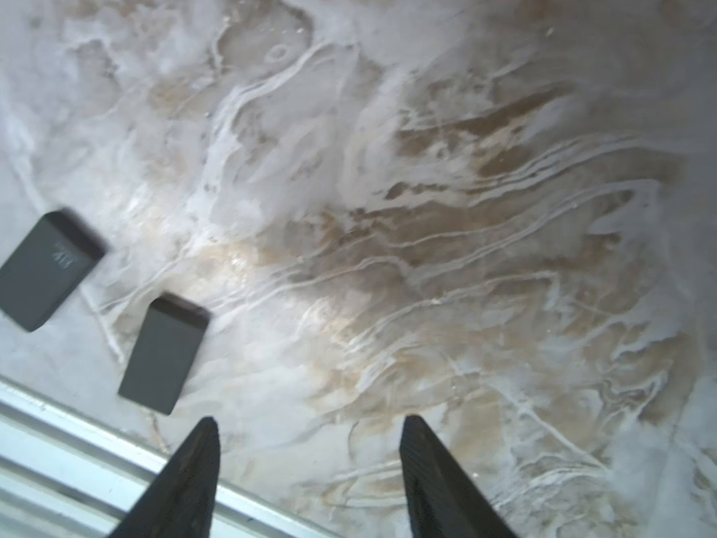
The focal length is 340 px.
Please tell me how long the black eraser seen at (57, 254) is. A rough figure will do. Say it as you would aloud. Five centimetres
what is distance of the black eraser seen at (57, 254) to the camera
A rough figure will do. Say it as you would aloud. Fourteen centimetres
